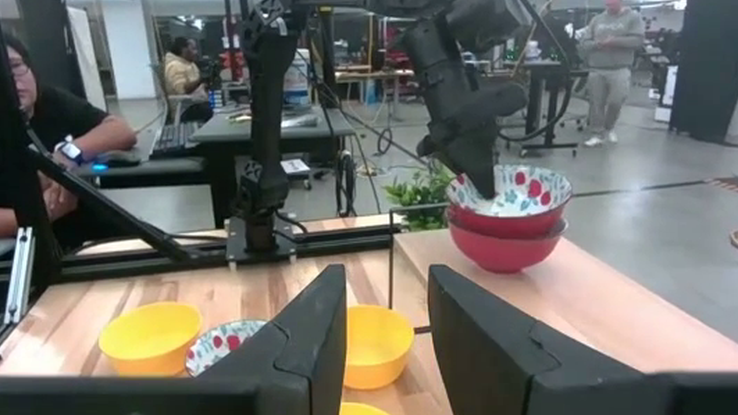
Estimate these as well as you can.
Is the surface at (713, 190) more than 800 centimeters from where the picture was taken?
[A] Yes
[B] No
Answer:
B
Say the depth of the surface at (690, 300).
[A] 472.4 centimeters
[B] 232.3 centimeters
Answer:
B
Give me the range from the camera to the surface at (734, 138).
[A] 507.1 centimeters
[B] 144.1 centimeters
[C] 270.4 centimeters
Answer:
A
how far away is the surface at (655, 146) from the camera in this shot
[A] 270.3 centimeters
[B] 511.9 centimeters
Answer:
B
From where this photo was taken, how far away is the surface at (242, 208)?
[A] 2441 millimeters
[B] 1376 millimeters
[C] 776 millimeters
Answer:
C
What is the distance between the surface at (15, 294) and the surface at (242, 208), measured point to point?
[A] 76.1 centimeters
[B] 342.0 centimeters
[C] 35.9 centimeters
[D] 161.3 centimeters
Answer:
C
